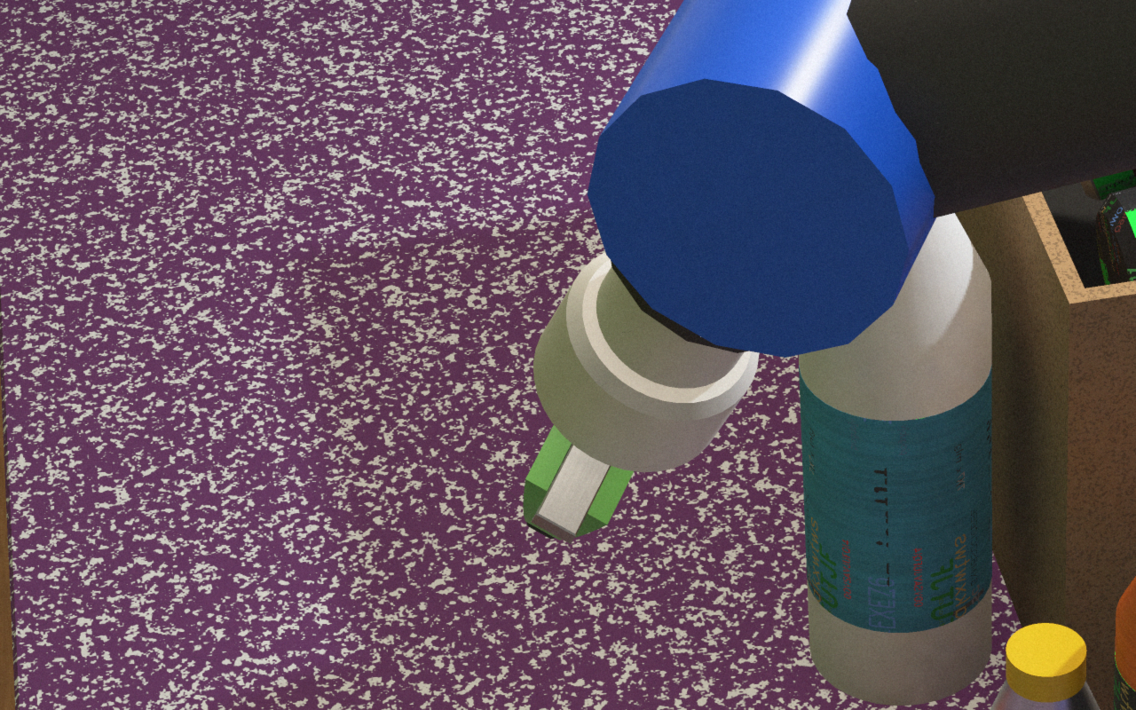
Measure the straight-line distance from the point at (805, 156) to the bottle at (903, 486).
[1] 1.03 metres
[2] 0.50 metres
2
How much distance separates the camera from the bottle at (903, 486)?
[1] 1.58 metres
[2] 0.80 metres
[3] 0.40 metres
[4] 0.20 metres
1
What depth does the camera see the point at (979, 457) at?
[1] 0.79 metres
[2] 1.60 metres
2
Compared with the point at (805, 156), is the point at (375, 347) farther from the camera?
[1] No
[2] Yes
2
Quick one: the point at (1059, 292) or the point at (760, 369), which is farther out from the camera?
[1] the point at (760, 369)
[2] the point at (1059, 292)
1
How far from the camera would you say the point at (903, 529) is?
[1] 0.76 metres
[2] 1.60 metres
2
